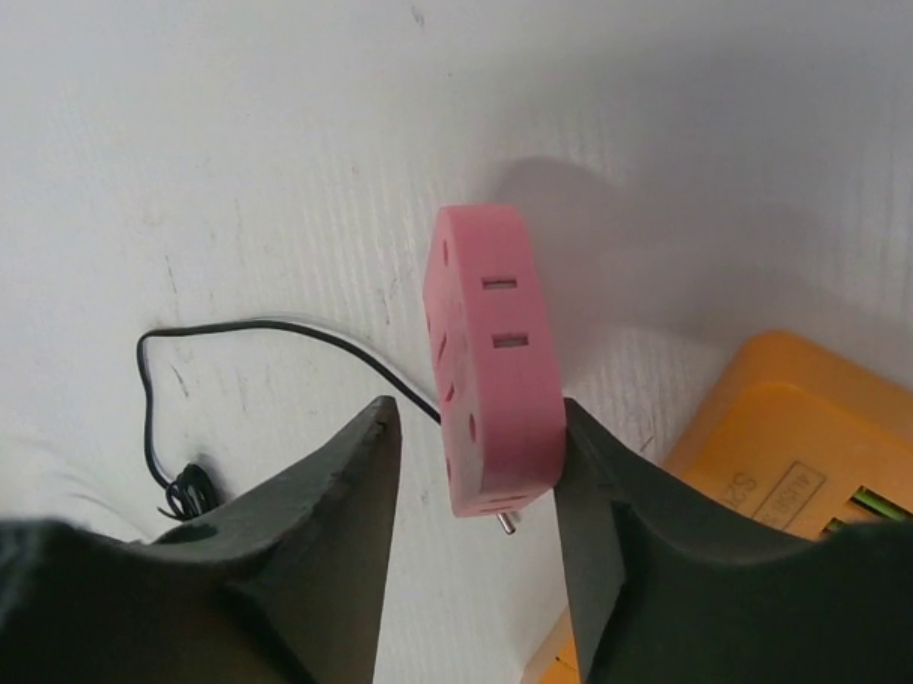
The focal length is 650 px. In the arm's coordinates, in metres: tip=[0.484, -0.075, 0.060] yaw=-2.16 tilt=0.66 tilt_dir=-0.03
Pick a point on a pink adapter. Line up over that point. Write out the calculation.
Pink adapter: pixel (489, 354)
Going straight down, the gripper lands at: (471, 400)
Offset right in the image: about 0.010 m
Offset up in the image: about 0.019 m
Image right, in the arm's axes = (cos(yaw), sin(yaw)) = (cos(-2.16), sin(-2.16)) = (-0.556, -0.831)
Image up, in the arm's axes = (-sin(yaw), cos(yaw)) = (0.831, -0.556)
Move = offset right * image right + offset up * image up = 0.010 * (-0.556, -0.831) + 0.019 * (0.831, -0.556) = (0.010, -0.019) m
Goal = tip + move = (0.484, -0.075) + (0.010, -0.019) = (0.494, -0.094) m
Length of the move = sqrt(0.010^2 + (-0.019)^2) = 0.021 m
Lined up before moving (within 0.02 m)? 0.021 >= 0.02, so no
